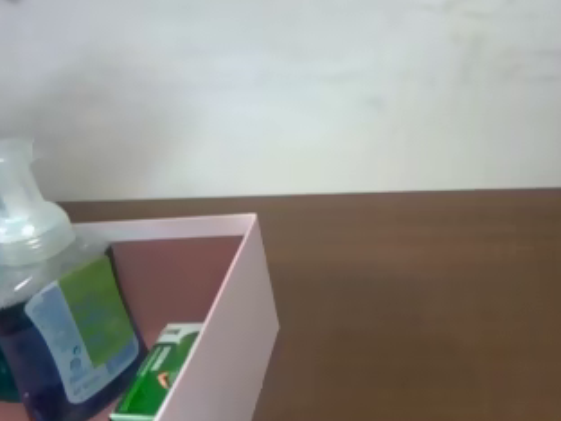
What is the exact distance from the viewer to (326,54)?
0.59 m

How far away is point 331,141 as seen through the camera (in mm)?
628

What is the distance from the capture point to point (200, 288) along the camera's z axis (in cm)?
42.1

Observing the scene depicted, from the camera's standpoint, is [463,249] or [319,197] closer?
[463,249]

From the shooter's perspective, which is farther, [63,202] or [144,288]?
[63,202]

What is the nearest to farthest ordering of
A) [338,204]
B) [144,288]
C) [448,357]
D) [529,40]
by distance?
[448,357], [144,288], [529,40], [338,204]

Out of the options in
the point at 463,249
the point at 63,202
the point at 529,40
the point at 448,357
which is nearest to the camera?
the point at 448,357

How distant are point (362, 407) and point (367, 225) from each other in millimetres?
250

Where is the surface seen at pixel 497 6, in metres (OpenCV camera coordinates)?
(0.201, -0.189, 0.527)

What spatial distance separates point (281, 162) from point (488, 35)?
25.3 cm

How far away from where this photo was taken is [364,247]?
0.53 meters

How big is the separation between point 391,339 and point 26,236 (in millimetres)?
232

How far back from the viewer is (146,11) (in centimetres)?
62.3

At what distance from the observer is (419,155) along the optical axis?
60.8cm

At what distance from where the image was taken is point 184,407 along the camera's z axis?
25.0 centimetres

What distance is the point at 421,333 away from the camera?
1.293 feet

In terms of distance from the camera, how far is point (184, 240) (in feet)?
1.33

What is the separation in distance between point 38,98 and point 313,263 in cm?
38.6

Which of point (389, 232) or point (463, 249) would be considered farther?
point (389, 232)

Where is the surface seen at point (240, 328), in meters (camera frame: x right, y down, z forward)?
(-0.022, 0.067, 0.336)

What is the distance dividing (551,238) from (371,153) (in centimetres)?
21.3

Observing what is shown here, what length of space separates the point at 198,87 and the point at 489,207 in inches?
12.91

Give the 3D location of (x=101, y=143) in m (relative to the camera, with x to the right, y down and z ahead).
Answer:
(-0.197, -0.075, 0.705)
